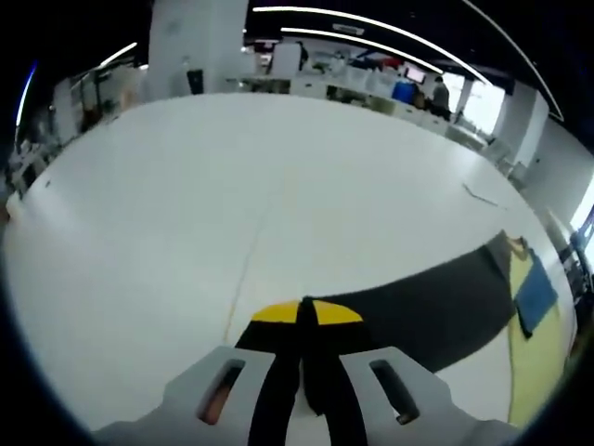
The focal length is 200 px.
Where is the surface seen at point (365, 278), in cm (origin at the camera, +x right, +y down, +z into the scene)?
(5.7, 5.7, 17.3)

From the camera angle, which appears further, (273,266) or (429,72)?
(429,72)

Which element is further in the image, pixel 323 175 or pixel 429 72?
pixel 429 72

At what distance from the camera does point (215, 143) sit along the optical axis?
1.115ft

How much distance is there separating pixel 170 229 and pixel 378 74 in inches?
95.54

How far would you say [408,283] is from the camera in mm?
171

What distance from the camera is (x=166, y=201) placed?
0.210m

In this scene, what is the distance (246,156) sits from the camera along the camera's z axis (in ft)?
1.016

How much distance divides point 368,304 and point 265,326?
0.343 ft

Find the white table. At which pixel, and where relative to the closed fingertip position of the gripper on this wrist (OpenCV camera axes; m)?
(278, 204), offset (-0.028, -0.066, 0.108)

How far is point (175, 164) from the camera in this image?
0.898 feet

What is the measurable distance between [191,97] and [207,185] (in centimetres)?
88.3

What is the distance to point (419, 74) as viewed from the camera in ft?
11.034

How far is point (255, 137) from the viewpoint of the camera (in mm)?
371

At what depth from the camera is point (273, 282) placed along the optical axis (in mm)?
160

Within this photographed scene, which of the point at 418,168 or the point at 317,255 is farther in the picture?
the point at 418,168

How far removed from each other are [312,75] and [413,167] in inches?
95.18

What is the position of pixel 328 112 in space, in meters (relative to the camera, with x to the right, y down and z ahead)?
(0.078, -0.356, 0.602)
